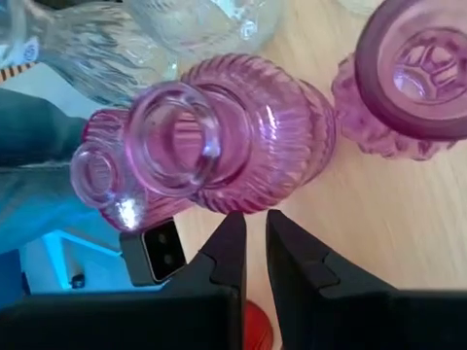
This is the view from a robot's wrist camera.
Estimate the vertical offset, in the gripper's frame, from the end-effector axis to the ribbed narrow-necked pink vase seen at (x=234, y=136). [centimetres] Nudge it 3.1 centimeters up.
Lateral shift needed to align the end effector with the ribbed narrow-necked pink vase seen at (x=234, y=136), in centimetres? Best guess: 0.7 centimeters left.
